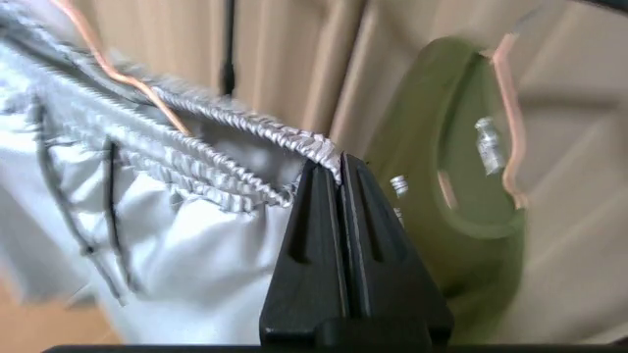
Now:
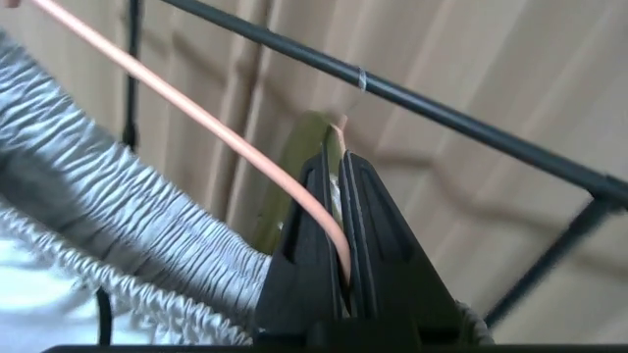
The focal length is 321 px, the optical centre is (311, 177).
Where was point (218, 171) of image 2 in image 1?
[314, 115]
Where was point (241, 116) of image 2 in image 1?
[344, 51]
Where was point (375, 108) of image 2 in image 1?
[527, 33]
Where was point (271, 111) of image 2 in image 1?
[381, 43]
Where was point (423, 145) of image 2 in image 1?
[591, 84]
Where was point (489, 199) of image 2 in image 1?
out of view
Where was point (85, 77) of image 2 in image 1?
[184, 15]
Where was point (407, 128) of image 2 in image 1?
[572, 61]
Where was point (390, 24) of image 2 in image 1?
out of view
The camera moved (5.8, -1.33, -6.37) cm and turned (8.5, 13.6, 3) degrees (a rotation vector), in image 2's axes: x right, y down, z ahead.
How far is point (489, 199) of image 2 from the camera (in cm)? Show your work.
Same point in image 1: out of view, so can't triangulate
Estimated depth ≈ 57.7 cm
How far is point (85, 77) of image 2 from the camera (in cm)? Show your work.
Same point in image 1: (184, 15)
Lens distortion: small
Without the rotation = (184, 15) rotated by (-8.5, -13.6, -3) degrees = (89, 63)
Parallax in y = 63 - 77 = -14 px
Pixels from centre = 63 - 177 = -114 px
Depth = (focal length × move down - pixels from centre × move ahead) / parallax = (321 × (-1.33) - (-114) × (-6.37)) / (-14) = (-426.93 - 726.18) / (-14) = -1153.11 / (-14) = 82.4 cm
